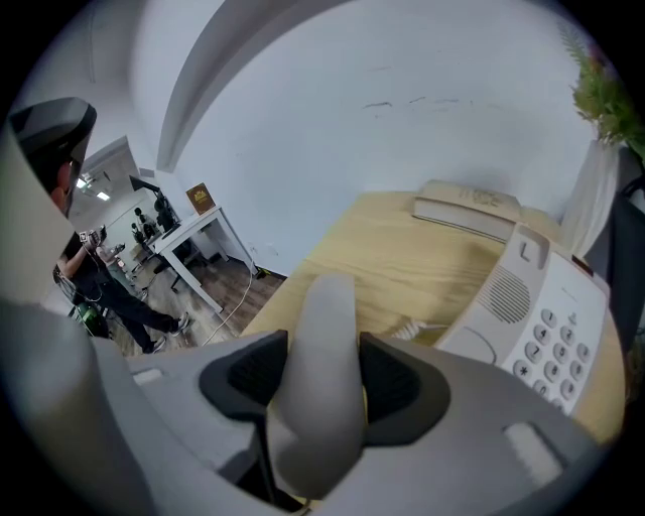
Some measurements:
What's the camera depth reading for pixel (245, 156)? 61.5 cm
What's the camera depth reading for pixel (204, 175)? 90.3 cm
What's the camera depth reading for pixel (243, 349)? 6.3 cm
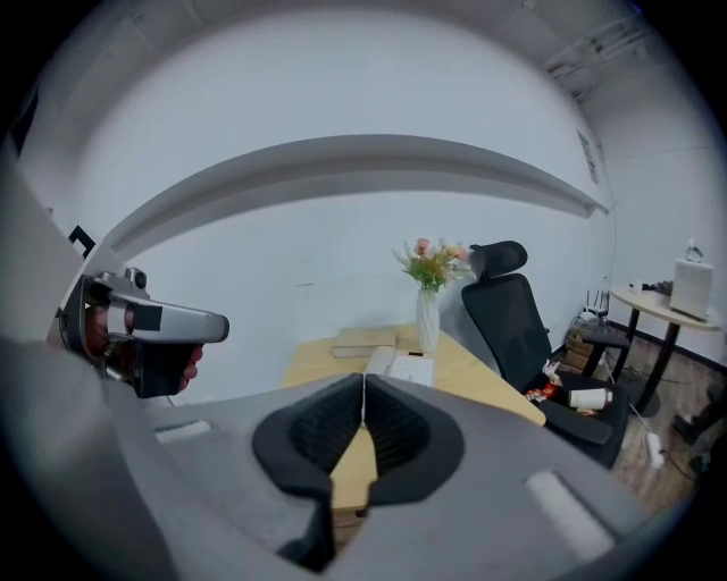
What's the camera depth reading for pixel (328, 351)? 64.7 cm
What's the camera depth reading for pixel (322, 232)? 66.6 cm
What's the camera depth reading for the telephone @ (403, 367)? 40.7 cm
